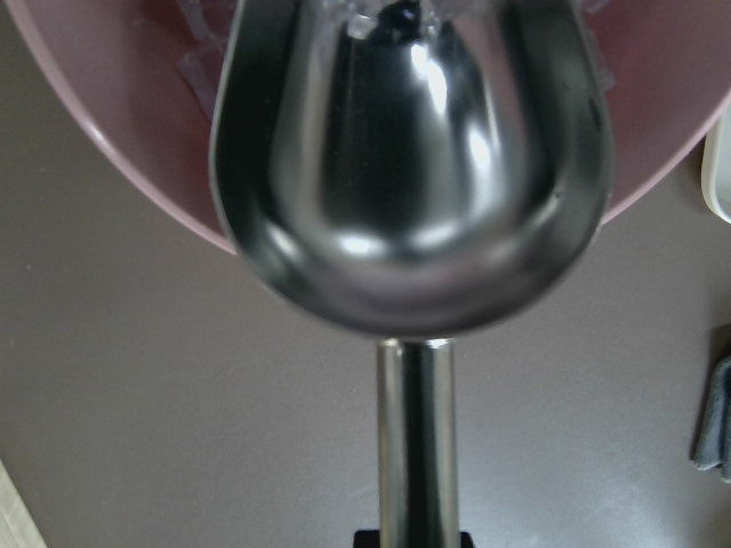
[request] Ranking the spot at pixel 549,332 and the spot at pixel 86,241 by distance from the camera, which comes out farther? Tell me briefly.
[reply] That's the spot at pixel 549,332.
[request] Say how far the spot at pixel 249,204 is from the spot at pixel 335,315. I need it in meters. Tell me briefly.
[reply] About 0.035 m, straight-line.
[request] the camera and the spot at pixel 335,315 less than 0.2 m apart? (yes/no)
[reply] Yes
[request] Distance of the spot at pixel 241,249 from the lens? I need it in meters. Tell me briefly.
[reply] The spot at pixel 241,249 sits about 0.133 m away.
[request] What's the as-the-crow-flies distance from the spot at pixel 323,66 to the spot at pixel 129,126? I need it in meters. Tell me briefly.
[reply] approx 0.057 m
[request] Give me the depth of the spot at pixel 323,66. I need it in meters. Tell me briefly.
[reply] The camera is 0.131 m from the spot at pixel 323,66.
